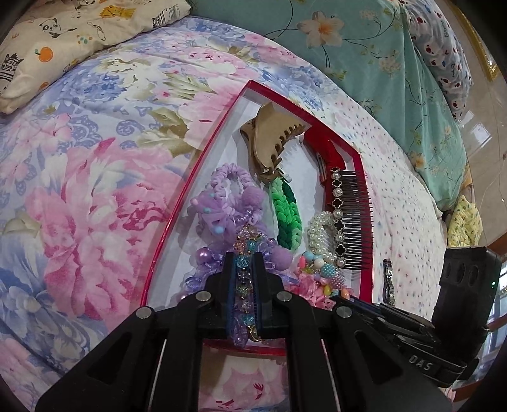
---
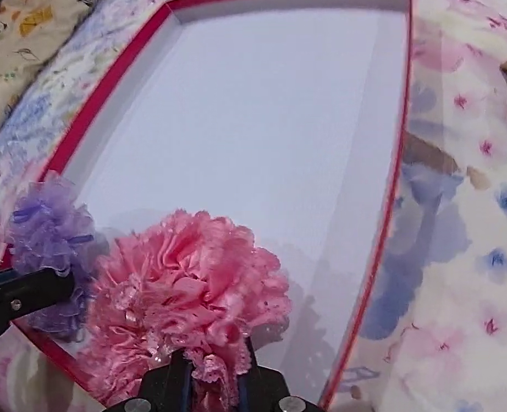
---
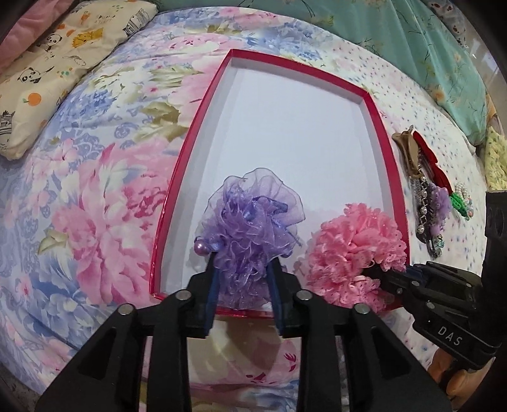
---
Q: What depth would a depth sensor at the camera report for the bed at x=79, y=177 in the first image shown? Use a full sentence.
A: The camera is separated from the bed at x=79, y=177 in the first image shown by 0.113m.
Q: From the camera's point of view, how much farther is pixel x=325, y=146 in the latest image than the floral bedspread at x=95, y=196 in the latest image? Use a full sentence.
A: Depth-wise, pixel x=325, y=146 in the latest image exceeds the floral bedspread at x=95, y=196 in the latest image by 0.056m.
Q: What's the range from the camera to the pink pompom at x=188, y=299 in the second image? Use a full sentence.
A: The camera sees the pink pompom at x=188, y=299 in the second image at a depth of 0.104m.
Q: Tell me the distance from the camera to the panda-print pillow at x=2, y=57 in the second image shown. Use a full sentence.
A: The panda-print pillow at x=2, y=57 in the second image shown appears at a camera distance of 0.375m.
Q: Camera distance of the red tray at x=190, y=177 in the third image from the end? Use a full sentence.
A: The camera sees the red tray at x=190, y=177 in the third image from the end at a depth of 0.130m.
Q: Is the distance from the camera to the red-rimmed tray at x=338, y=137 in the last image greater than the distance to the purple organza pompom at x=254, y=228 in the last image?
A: Yep
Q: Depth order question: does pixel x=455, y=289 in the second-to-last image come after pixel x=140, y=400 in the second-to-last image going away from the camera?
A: Yep
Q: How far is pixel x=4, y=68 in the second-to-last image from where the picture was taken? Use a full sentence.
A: Pixel x=4, y=68 in the second-to-last image is at a depth of 0.362m.
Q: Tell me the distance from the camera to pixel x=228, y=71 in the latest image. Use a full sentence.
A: Pixel x=228, y=71 in the latest image is at a depth of 0.210m.
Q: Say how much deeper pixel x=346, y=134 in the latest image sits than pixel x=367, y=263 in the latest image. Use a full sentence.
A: From the camera, pixel x=346, y=134 in the latest image is more distant than pixel x=367, y=263 in the latest image by 0.093m.
